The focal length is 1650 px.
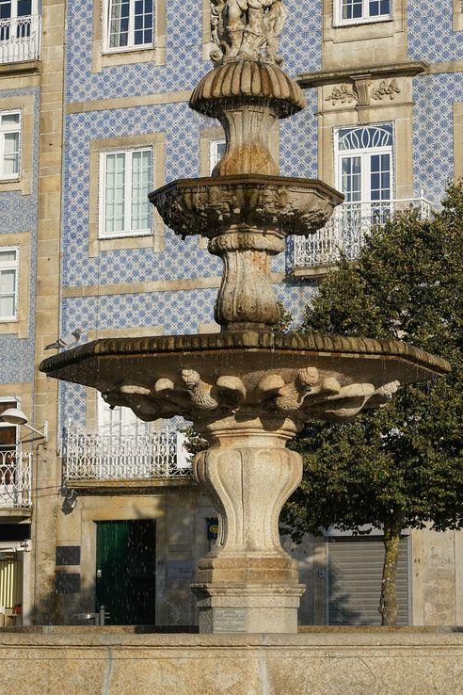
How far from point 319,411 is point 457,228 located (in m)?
9.73

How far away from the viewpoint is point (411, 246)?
22.8 metres

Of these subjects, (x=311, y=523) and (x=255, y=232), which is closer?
(x=255, y=232)

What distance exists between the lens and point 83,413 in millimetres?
29717

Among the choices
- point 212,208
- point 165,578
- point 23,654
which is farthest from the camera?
point 165,578

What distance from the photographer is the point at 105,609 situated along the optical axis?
29.1 metres

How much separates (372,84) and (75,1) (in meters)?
6.32

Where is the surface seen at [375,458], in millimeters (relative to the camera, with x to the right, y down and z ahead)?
(1899, 1463, 21847)

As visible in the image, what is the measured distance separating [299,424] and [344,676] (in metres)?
3.32

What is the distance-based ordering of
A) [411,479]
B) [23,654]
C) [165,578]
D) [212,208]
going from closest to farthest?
[23,654]
[212,208]
[411,479]
[165,578]

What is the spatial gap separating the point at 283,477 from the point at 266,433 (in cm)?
39

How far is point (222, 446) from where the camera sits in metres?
13.5

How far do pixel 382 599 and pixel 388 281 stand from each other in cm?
428

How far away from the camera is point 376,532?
27.9 meters

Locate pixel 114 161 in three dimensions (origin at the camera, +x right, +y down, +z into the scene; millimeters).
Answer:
(-2159, -3425, 30444)

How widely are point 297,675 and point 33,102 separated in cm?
2183

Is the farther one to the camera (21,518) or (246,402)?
(21,518)

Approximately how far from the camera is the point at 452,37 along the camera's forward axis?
91.7ft

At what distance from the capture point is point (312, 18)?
2908 centimetres

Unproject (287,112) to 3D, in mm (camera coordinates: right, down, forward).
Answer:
(495, -2077, 14584)

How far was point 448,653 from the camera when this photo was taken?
11197 millimetres

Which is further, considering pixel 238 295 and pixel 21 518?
pixel 21 518

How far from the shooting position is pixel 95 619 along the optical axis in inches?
1117
